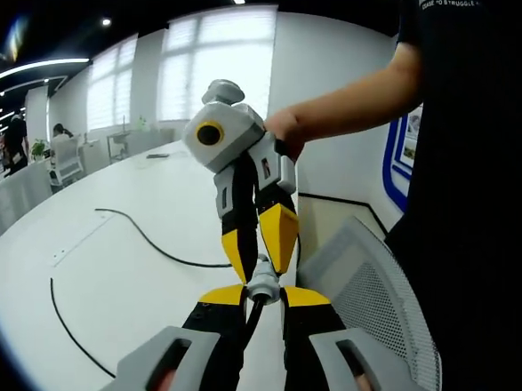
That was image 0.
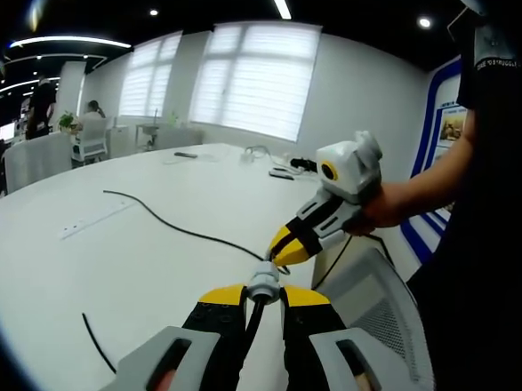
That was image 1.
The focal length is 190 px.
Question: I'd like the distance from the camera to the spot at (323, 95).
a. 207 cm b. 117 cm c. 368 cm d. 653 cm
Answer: a

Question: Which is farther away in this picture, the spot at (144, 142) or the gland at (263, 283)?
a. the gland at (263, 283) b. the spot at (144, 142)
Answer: b

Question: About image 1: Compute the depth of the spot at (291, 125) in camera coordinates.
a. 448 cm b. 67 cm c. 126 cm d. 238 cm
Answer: d

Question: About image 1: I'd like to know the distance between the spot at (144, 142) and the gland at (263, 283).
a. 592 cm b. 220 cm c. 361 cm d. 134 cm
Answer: c

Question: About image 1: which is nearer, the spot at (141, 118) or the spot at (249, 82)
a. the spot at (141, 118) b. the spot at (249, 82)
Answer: b

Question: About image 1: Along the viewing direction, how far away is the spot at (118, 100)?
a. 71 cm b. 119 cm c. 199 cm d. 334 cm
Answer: d

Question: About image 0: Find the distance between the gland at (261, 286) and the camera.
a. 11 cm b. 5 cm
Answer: a

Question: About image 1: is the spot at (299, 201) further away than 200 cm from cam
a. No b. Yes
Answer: a

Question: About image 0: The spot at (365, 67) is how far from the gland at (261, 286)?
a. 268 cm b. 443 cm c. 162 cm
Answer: a

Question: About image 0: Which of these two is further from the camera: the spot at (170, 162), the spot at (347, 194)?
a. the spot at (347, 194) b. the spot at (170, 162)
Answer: a

